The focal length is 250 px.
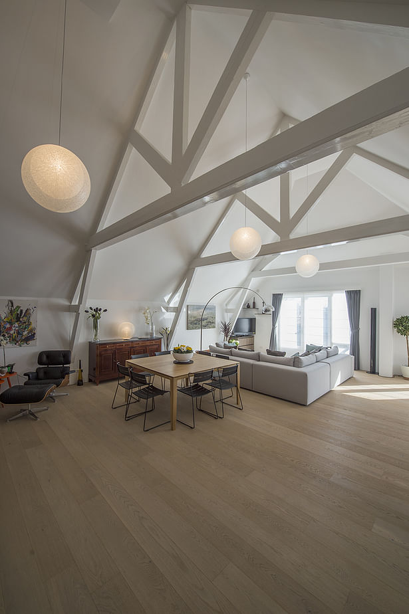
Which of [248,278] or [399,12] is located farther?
[248,278]

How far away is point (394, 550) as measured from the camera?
1.83 metres

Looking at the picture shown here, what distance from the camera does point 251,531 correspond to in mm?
1974

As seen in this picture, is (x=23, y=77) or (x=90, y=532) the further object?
(x=23, y=77)

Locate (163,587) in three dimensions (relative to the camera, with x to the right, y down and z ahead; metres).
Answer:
(-0.26, 1.74, 1.57)

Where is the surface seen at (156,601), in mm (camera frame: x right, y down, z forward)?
(-282, 1734, 1491)

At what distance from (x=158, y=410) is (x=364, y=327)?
20.7ft

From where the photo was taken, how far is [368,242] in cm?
686

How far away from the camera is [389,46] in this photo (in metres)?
1.89

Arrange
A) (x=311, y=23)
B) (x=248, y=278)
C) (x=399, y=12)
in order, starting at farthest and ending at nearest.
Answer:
(x=248, y=278) > (x=311, y=23) > (x=399, y=12)

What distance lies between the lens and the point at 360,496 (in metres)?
2.37

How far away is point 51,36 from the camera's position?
2.83 metres

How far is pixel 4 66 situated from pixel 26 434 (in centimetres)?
448

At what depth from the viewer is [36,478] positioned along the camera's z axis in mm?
2566

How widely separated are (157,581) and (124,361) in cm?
488

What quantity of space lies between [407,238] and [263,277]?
13.5 ft

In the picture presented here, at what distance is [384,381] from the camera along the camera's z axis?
6.23 m

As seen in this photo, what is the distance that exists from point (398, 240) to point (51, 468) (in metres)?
8.24

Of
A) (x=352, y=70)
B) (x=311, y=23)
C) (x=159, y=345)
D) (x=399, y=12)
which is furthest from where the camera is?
(x=159, y=345)

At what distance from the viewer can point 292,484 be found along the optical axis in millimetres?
2492

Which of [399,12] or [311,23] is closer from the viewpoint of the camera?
[399,12]

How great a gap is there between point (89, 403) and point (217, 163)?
5.26 m

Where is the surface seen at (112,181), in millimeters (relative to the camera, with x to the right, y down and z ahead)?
(-1549, -2112, 4250)
